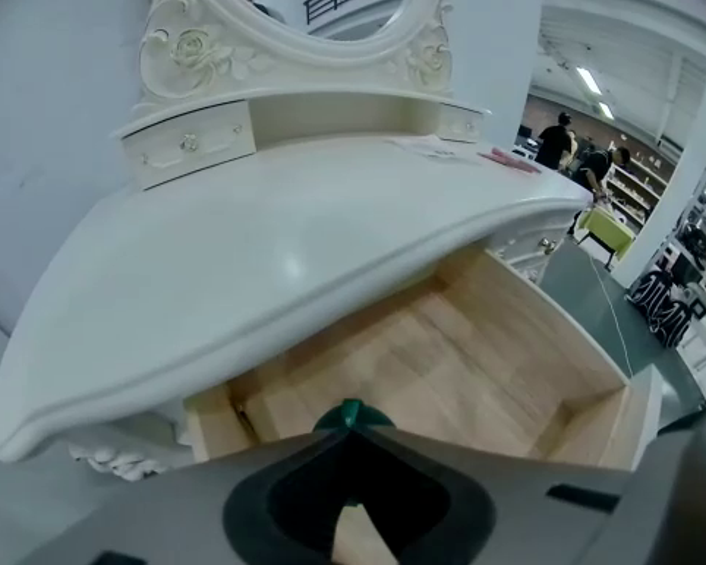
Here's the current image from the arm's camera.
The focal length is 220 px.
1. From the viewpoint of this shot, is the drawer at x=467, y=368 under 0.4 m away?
yes
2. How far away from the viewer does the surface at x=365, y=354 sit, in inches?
8 in
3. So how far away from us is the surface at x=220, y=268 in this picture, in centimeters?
10 cm
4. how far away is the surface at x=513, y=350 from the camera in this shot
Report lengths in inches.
8 in
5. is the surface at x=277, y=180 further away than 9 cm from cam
yes
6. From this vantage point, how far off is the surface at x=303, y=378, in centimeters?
19 cm
